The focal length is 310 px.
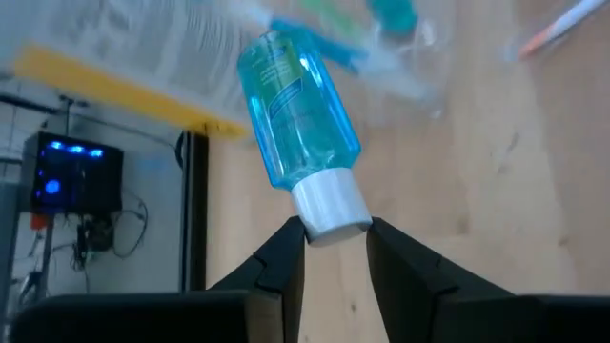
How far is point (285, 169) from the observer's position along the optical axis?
0.322 feet

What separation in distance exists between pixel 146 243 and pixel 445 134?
199.6 cm

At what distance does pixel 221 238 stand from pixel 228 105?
140mm

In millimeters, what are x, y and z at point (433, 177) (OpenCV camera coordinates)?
(85, 2, 210)

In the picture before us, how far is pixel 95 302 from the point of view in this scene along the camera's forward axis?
3.5 centimetres

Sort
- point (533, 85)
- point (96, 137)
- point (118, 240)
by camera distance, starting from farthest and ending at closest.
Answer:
point (96, 137) → point (118, 240) → point (533, 85)

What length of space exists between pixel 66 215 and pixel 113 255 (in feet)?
1.350

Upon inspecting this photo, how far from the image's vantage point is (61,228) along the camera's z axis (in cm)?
222.8

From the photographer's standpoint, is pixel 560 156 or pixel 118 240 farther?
pixel 118 240

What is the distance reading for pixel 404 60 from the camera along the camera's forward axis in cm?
23.4

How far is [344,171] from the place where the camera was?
9.7 centimetres

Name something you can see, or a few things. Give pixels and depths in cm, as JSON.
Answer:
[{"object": "blue bottle", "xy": [297, 118], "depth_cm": 10.0}]

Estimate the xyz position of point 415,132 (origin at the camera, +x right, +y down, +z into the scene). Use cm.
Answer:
(7.7, -3.0, 22.1)

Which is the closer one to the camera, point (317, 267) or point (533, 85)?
point (533, 85)

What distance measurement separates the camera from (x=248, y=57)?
0.380 feet

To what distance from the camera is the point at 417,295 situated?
2.61 inches

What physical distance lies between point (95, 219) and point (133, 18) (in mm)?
2423

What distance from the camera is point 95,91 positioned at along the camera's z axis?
0.641 ft
